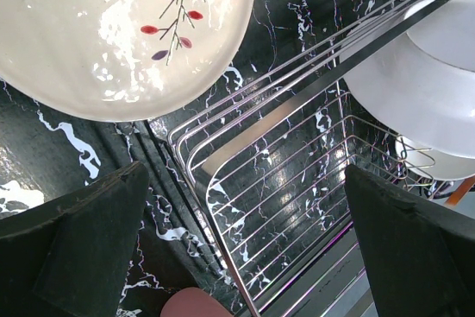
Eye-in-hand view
Query: Is the dish rack at (x=263, y=157) located up or down from the white plate at (x=434, y=97), as seen in the picture?
A. up
B. down
Result: B.
Query: in the frame, does the dish rack at (x=263, y=157) sit left or right of the white plate at (x=434, y=97)?
A. left
B. right
Result: A.
